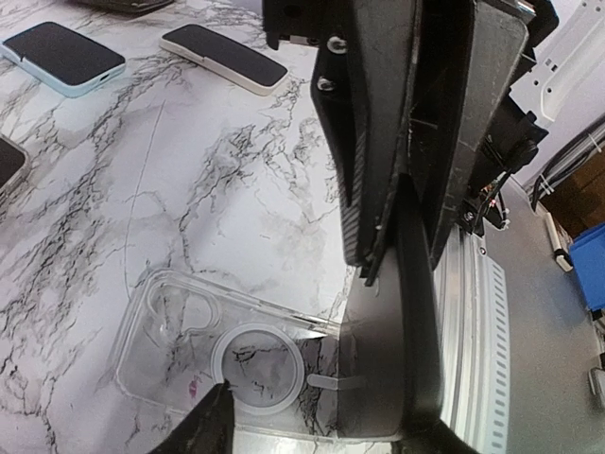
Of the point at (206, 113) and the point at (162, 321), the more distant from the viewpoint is the point at (206, 113).
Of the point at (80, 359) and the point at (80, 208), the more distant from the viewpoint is the point at (80, 208).
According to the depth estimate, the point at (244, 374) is 6.5 inches from the camera.
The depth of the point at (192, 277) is 7.2 inches.
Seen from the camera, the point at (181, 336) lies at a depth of 6.3 inches.
